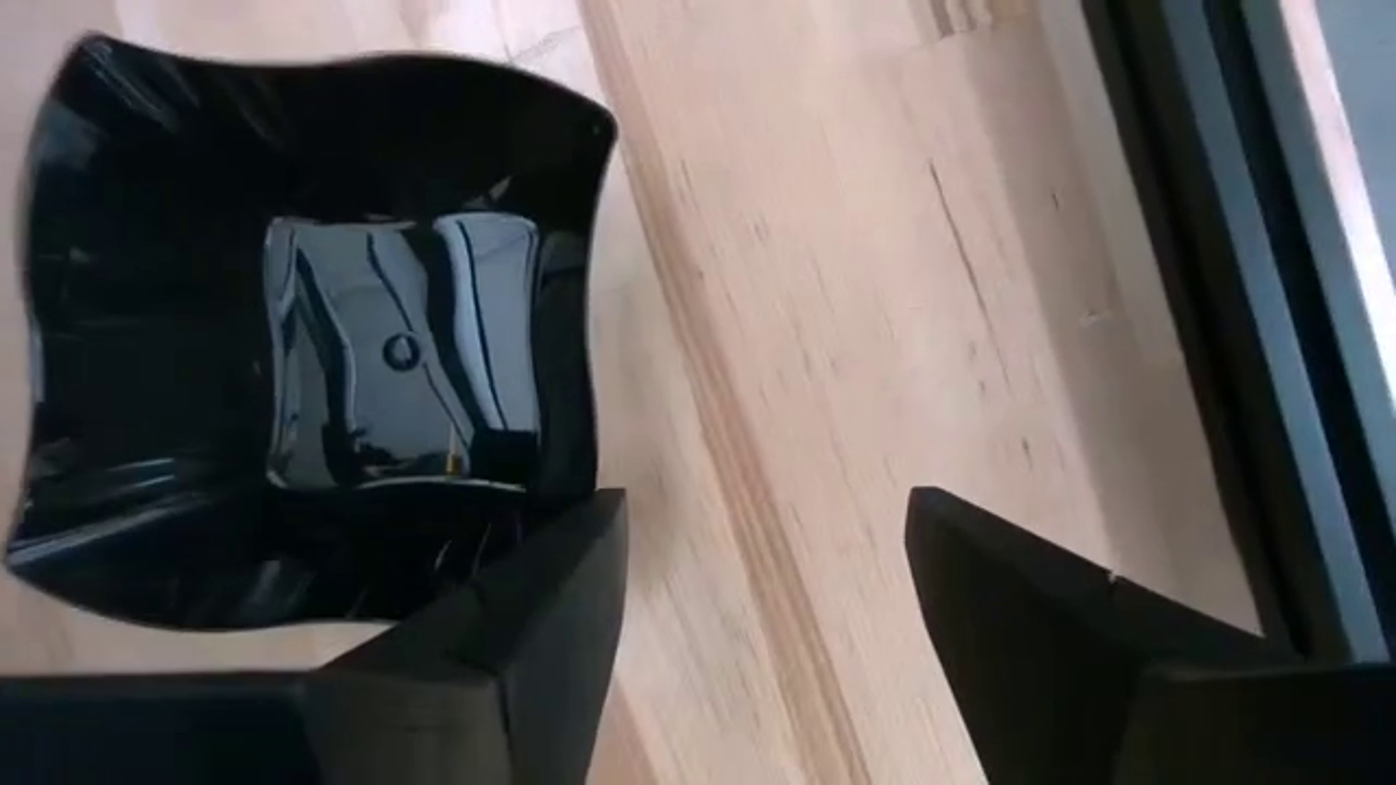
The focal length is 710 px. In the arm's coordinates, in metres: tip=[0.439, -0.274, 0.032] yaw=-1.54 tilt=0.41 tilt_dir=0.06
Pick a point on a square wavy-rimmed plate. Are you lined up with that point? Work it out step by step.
Square wavy-rimmed plate: pixel (306, 328)
Where the gripper would land: (768, 496)
Error right in the image ≈ -0.090 m
Error up in the image ≈ 0.033 m
Image right, in the arm's axes = (cos(yaw), sin(yaw)) = (cos(-1.54), sin(-1.54)) = (0.031, -1.000)
Image up, in the arm's axes = (-sin(yaw), cos(yaw)) = (1.000, 0.031)
Move = error right × image right + error up × image up = -0.090 × (0.031, -1.000) + 0.033 × (1.000, 0.031) = (0.030, 0.091) m
New position = tip + move = (0.439, -0.274) + (0.030, 0.091) = (0.469, -0.183) m
Length of the move = √(0.030² + 0.091²) = 0.096 m
Lined up (within 0.02 m)? 0.096 ≥ 0.02, so no
